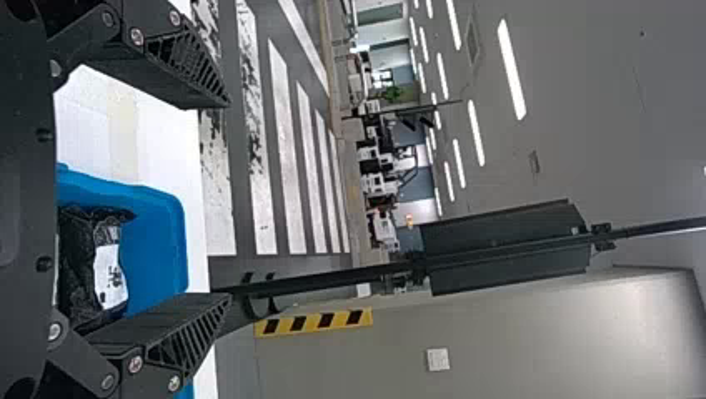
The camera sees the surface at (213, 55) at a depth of 2.43 metres.
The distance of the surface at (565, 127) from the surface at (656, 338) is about 2.00 metres.
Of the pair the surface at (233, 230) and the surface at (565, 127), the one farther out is the surface at (565, 127).
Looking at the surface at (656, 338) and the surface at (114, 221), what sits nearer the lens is the surface at (114, 221).
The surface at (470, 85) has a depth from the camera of 6.60 metres.
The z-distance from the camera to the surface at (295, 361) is 2.30 metres.
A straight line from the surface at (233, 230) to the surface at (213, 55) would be 1.19 metres long.
